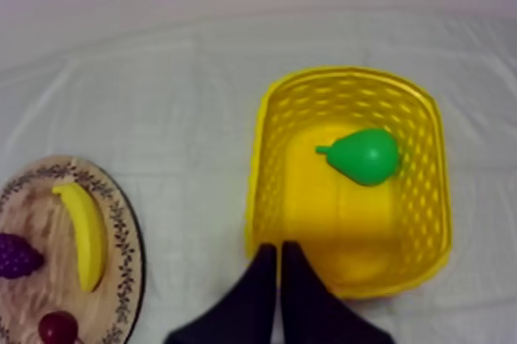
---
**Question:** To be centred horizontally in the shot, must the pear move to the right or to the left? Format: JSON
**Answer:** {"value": "left"}

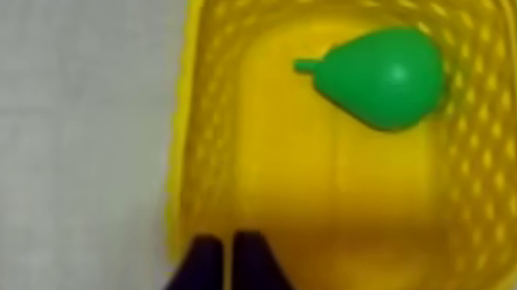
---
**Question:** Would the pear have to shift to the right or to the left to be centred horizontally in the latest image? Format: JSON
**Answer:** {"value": "left"}

